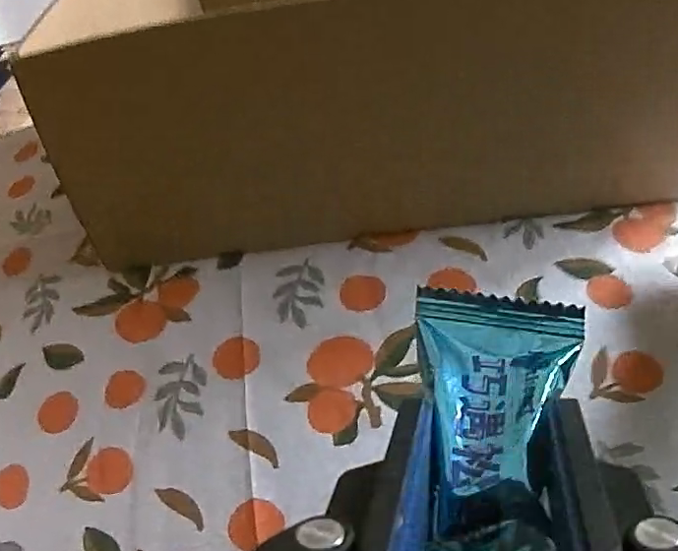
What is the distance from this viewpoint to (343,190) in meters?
0.258

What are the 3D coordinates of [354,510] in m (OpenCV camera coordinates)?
(0.001, 0.037, 0.092)

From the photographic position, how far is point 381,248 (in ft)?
0.907

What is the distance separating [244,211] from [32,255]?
0.139 m

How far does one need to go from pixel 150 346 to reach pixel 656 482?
0.691 ft

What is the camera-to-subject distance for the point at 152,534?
0.654ft

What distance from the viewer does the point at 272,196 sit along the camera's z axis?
257mm

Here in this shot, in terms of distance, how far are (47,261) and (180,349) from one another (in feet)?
0.360

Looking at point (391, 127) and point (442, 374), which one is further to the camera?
point (391, 127)

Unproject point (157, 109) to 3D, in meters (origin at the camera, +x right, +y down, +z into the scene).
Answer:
(-0.071, -0.061, 0.219)

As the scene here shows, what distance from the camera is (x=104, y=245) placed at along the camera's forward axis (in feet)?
0.902

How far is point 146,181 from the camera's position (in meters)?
0.245

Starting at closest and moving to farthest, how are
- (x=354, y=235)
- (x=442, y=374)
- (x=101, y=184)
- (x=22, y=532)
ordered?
(x=442, y=374) → (x=22, y=532) → (x=101, y=184) → (x=354, y=235)

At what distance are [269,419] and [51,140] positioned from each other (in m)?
0.142

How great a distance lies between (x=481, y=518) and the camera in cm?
10.8

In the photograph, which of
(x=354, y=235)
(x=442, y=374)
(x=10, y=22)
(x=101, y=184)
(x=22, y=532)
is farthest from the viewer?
(x=10, y=22)

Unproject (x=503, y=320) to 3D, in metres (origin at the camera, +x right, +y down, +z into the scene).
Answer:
(0.035, 0.010, 0.127)

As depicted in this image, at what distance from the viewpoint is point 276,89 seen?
216 millimetres

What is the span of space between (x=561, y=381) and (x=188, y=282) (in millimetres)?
198

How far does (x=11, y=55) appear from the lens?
0.199 meters

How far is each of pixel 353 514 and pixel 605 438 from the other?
0.478ft

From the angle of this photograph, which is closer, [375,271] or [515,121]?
[515,121]

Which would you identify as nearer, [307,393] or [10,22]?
[307,393]
